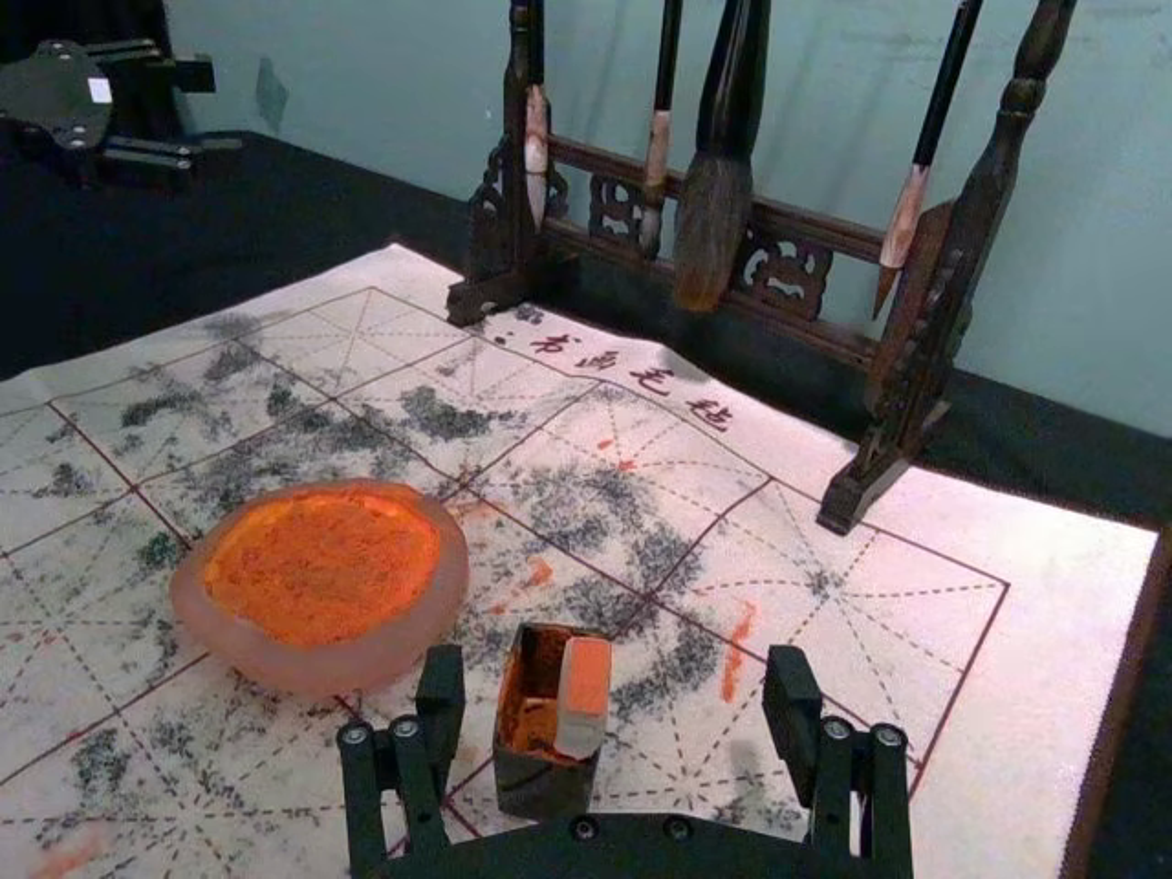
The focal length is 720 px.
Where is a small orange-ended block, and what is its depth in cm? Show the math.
Location: (583, 687)
Edges: (578, 758), (588, 638)
Span in pixels = sqrt((588 - 578)^2 + (758 - 638)^2) = 120 px
Real span: about 2.8 cm
Distance = focal length * real span / span in pixels = 720 * 2.8 / 120 = 16.8 cm
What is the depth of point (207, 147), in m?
0.340
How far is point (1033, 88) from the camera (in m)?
0.227
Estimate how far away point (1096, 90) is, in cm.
31.8
